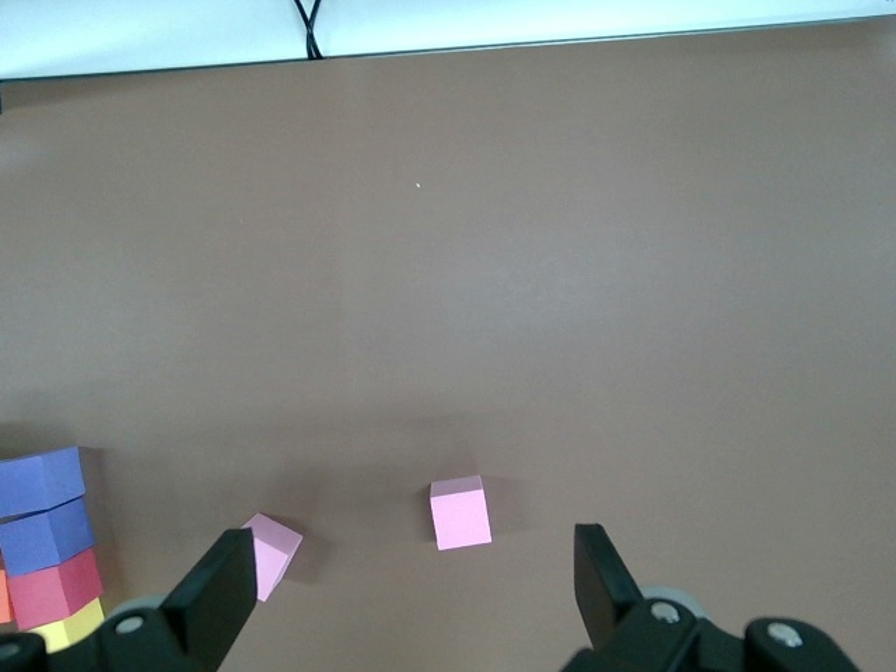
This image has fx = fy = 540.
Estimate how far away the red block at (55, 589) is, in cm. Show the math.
Physical size ≈ 5.9 cm
Edge pixels: (48, 569), (66, 618)
Size in pixels = √((66 − 48)² + (618 − 569)²) = 52 px
Distance = focal length × physical size / size in pixels = 540 × 5.9 / 52 = 61.3 cm
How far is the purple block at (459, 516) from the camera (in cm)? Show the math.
Physical size ≈ 7.4 cm
Edge pixels: (454, 479), (464, 545)
Size in pixels = √((464 − 454)² + (545 − 479)²) = 67 px
Distance = focal length × physical size / size in pixels = 540 × 7.4 / 67 = 59.6 cm
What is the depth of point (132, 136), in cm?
66.4
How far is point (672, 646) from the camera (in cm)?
9.4
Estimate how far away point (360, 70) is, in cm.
66.1
